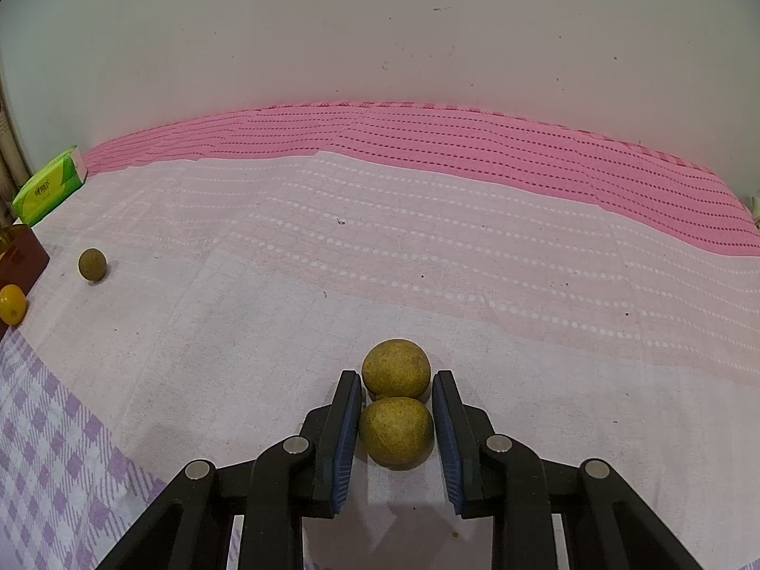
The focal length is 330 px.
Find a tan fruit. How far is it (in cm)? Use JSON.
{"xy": [396, 368], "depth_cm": 10.8}
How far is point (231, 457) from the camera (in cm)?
10.5
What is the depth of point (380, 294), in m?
0.158
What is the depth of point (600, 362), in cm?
13.1
